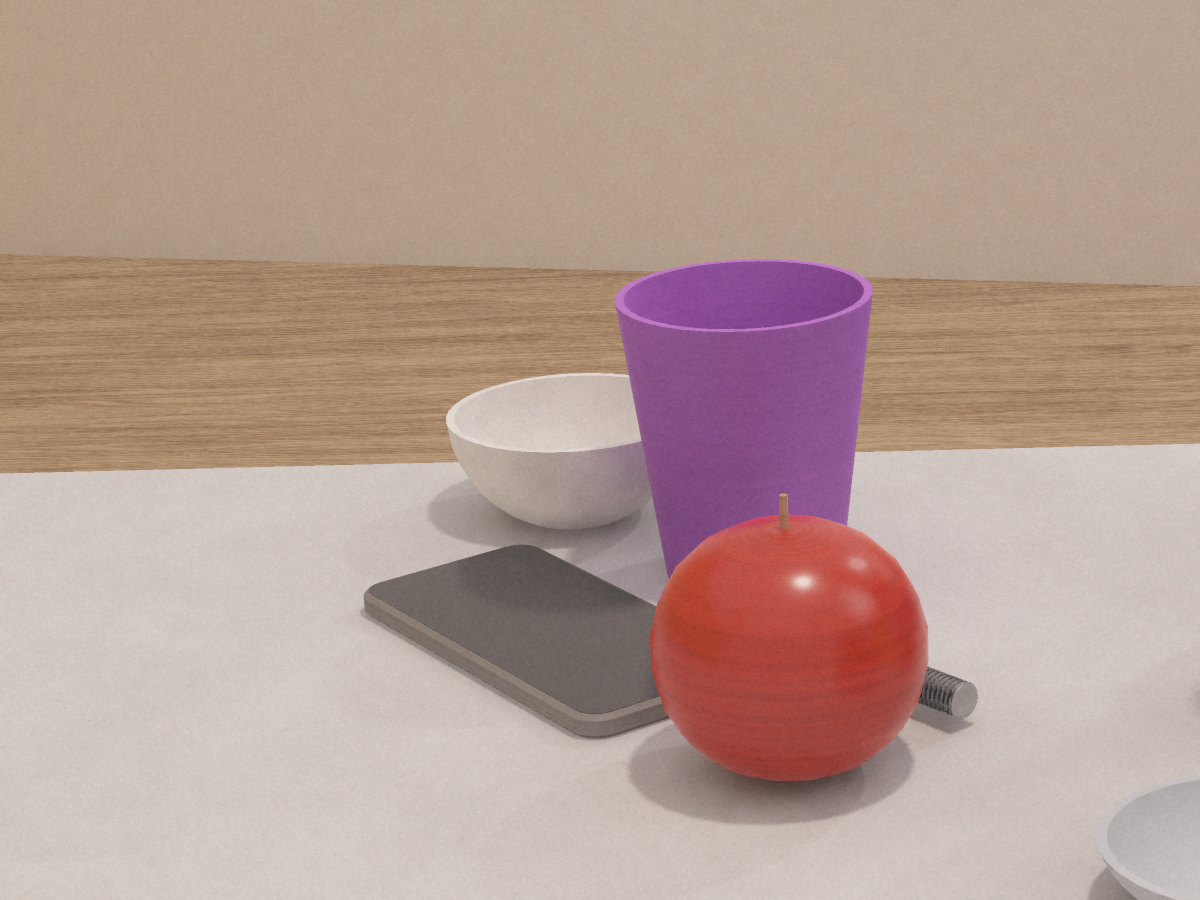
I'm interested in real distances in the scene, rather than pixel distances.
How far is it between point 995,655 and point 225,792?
25.3 centimetres

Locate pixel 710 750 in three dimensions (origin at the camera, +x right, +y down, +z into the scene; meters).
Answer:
(0.032, 0.088, 0.897)

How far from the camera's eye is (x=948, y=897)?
839mm

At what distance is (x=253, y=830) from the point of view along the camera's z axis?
0.90m

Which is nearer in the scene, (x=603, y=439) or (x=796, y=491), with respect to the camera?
(x=796, y=491)

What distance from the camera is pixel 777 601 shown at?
0.88 metres

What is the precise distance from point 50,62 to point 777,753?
3306mm

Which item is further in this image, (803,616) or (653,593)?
(653,593)

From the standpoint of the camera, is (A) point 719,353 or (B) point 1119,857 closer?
(B) point 1119,857

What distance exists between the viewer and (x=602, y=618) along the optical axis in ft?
3.35

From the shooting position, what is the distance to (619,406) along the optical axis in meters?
1.17

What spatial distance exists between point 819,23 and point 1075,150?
0.35 metres

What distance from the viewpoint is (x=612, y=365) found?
353.0cm

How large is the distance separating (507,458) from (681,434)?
0.297 ft

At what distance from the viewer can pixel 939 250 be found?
12.402ft

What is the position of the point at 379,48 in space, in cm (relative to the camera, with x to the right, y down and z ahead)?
(-28.0, -51.1, 390.3)

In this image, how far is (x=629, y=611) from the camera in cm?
102.6
